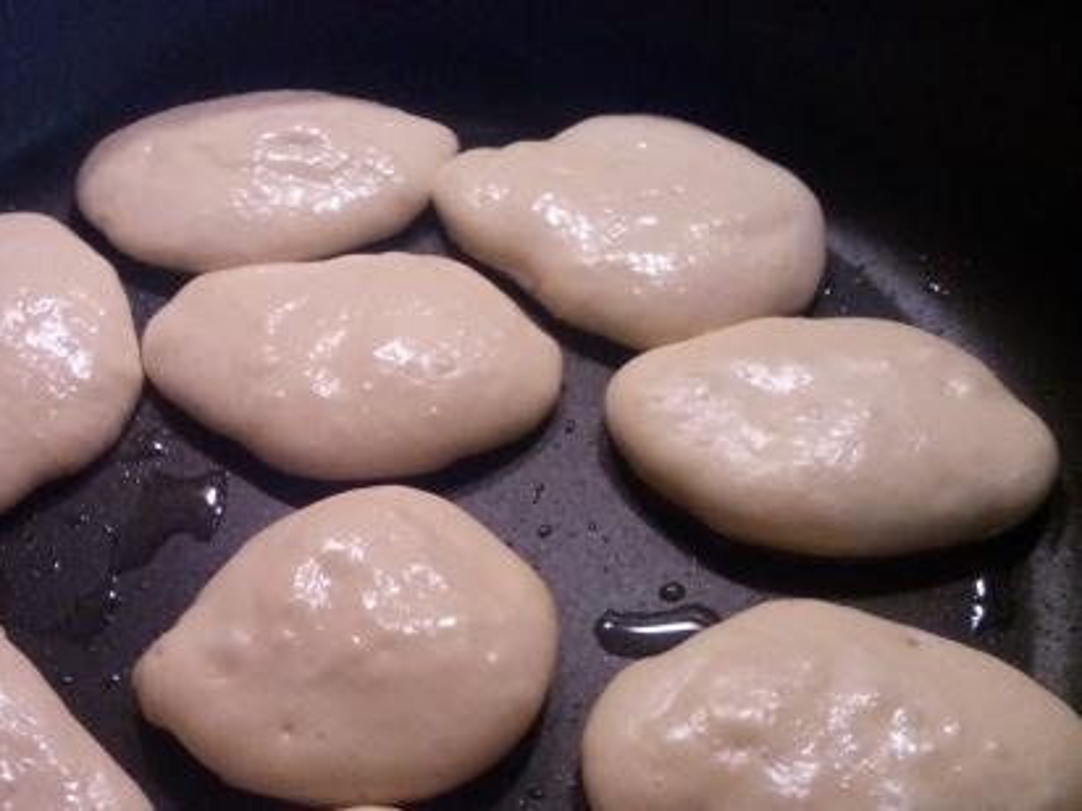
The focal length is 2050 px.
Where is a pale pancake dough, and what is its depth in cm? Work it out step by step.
Pixel: (831, 434)
Opposite edges: (605, 408), (1057, 465)
Apparent size = √((1057 - 605)² + (465 - 408)²) = 456 px
Actual size ≈ 9.2 cm
Distance from the camera = focal length × actual size / apparent size = 2050 × 9.2 / 456 = 41.4 cm
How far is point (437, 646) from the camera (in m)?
0.389
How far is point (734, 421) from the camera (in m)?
0.416
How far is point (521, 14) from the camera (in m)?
0.480
